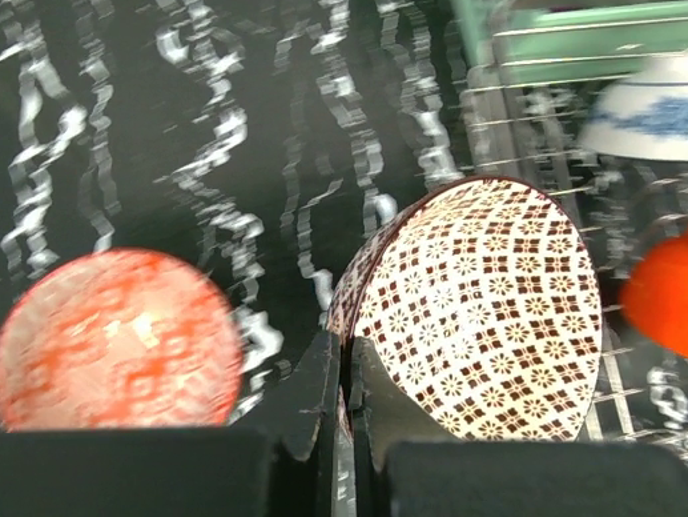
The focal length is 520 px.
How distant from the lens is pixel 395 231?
0.528ft

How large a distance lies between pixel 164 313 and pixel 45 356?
0.066 metres

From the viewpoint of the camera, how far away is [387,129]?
39.7 cm

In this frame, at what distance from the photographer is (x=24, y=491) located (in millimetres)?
31

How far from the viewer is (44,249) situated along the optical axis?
34.1cm

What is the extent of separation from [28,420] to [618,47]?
454mm

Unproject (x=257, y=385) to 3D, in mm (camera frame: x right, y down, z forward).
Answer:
(-58, 85, 345)

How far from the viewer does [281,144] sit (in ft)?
1.251

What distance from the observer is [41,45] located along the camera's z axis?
14.46 inches

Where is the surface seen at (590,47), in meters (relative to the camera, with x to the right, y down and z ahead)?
(0.180, -0.154, 0.377)

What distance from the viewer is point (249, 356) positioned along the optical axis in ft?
1.144

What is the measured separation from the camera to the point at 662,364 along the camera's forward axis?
396 mm

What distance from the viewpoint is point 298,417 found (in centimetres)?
8.4

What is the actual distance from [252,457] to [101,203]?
1.157 feet

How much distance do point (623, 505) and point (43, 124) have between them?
1.339 feet

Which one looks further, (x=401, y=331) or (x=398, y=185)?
(x=398, y=185)

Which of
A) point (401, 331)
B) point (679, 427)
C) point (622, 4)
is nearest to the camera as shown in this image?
point (401, 331)

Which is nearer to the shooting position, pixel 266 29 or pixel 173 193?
pixel 173 193

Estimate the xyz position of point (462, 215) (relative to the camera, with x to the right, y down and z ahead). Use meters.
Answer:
(0.042, -0.015, 0.183)

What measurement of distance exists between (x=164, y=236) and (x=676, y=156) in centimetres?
32.6

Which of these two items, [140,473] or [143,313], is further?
[143,313]

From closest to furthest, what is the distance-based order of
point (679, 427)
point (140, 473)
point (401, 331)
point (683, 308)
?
1. point (140, 473)
2. point (401, 331)
3. point (683, 308)
4. point (679, 427)

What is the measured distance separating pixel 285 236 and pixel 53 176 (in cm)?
15.9
